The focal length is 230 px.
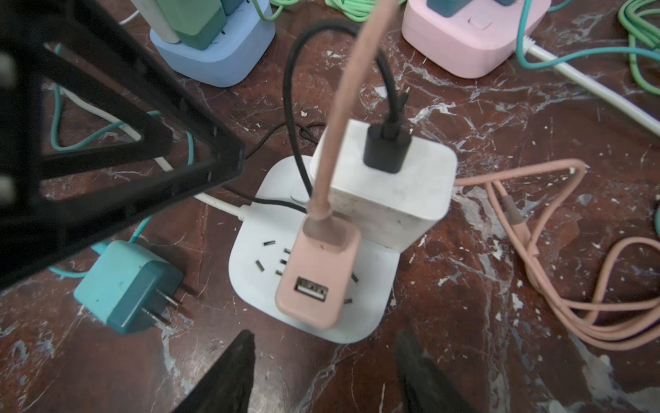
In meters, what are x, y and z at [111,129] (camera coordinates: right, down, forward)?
(-0.199, -0.069, 0.220)

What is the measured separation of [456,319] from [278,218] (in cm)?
13.0

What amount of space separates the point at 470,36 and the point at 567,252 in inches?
6.53

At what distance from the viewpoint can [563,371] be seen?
13.6 centimetres

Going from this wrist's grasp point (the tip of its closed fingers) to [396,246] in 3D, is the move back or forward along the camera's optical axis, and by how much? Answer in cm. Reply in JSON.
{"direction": "forward", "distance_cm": 2.8}

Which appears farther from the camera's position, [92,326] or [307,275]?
[92,326]

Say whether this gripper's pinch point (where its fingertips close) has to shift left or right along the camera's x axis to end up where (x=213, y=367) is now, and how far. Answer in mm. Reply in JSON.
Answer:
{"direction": "left", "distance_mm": 32}

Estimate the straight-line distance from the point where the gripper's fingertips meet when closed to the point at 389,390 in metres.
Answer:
0.081

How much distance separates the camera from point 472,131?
19.2 centimetres

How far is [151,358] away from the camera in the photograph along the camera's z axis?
155 mm

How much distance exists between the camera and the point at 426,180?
0.289ft

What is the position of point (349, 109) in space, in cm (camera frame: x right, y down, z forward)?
(0.6, -1.9, 4.9)

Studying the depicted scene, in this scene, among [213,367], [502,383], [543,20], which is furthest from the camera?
[543,20]

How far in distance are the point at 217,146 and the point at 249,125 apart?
13.2 centimetres

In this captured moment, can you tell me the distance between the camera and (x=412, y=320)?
5.94 inches

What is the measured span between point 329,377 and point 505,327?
11.4 centimetres

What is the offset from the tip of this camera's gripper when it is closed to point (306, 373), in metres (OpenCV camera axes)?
(-0.008, 0.047, 0.051)

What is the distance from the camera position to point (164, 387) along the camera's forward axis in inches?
5.87

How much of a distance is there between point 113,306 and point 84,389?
2.53 inches

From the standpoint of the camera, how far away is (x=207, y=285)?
0.168 metres

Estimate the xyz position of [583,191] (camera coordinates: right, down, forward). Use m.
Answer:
(0.192, -0.011, 0.169)

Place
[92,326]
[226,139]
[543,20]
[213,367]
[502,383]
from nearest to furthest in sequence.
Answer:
[213,367] < [226,139] < [502,383] < [92,326] < [543,20]

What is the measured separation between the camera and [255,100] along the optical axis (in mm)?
221

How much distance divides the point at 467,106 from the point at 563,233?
11.5cm

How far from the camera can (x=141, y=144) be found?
0.133 metres

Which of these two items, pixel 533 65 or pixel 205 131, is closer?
pixel 205 131

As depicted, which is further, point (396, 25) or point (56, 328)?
point (396, 25)
